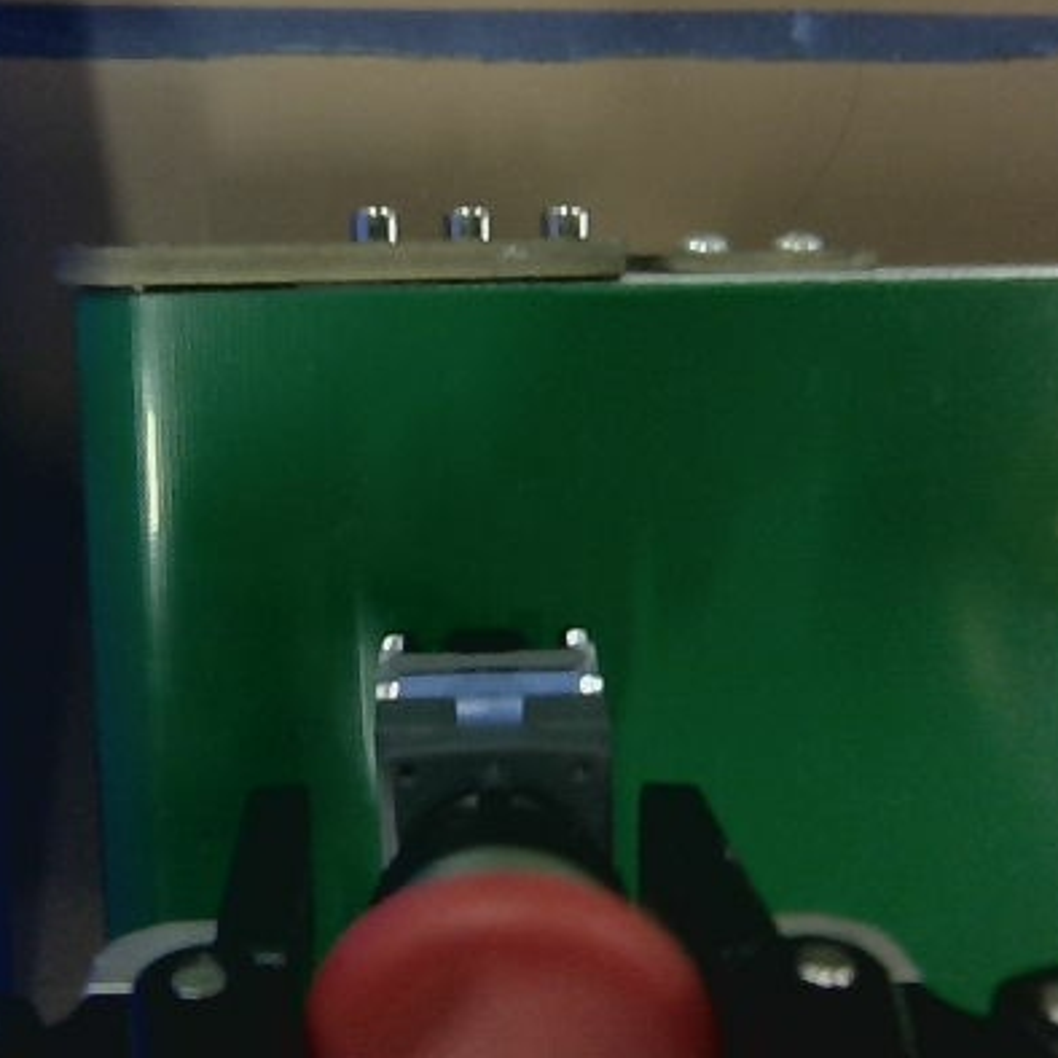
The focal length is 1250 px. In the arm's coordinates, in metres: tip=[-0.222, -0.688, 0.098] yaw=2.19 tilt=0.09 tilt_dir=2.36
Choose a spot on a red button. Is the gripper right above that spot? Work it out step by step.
Red button: at (484, 965)
Where the gripper would land: (396, 650)
Error right in the picture ≈ -0.007 m, ignoring height (the point only appears right of the landing spot because of the viewpoint)
Error up in the picture ≈ 0.013 m, ignoring height (the point only appears below the landing spot because of the viewpoint)
Picture right, in the arm's axes = (cos(yaw), sin(yaw)) = (cos(2.19), sin(2.19)) = (-0.580, 0.814)
Picture up, in the arm's axes = (-sin(yaw), cos(yaw)) = (-0.814, -0.580)
Move = error right · picture right + error up · picture up = -0.007 · (-0.580, 0.814) + 0.013 · (-0.814, -0.580) = (-0.007, -0.013) m
Target = tip + move = (-0.222, -0.688) + (-0.007, -0.013) = (-0.229, -0.701) m
Length of the move = √((-0.007)² + (-0.013)²) = 0.015 m
Lined up (within 0.02 m)? 0.015 < 0.02, so yes
